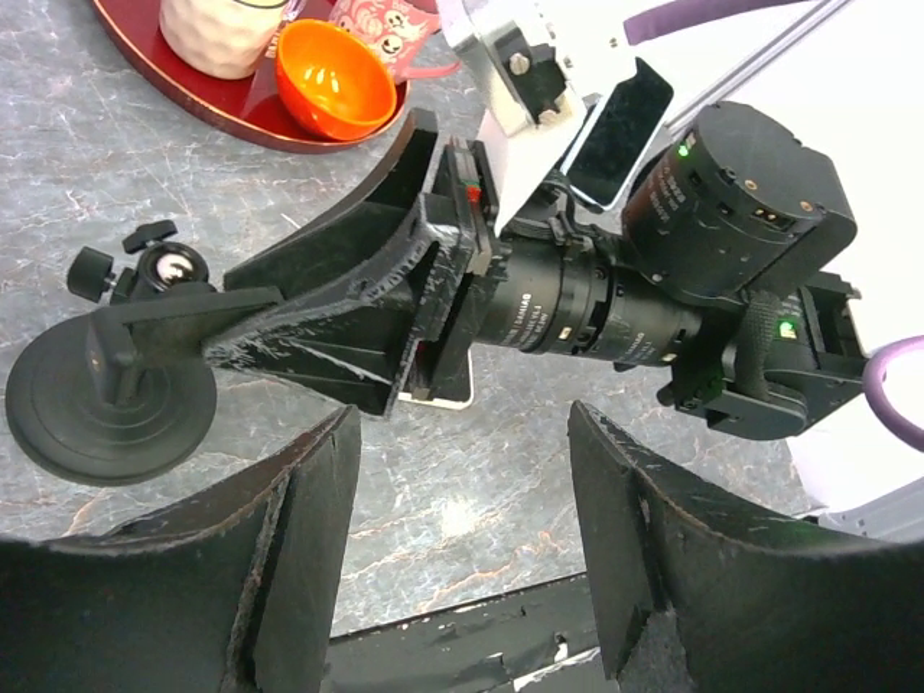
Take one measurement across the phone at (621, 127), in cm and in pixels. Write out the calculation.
Physical size ≈ 14.8 cm
Endpoints: (582, 197), (653, 70)
Size in pixels = √((653 - 582)² + (197 - 70)²) = 145 px
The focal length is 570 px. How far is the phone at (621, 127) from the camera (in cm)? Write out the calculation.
Distance from the camera = focal length · physical size / size in pixels = 570 · 14.8 / 145 = 58.2 cm
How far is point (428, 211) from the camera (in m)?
0.181
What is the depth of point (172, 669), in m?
0.062
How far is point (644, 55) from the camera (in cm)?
91.6
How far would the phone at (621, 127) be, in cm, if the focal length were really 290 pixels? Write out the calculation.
Distance from the camera = focal length · physical size / size in pixels = 290 · 14.8 / 145 = 29.6 cm
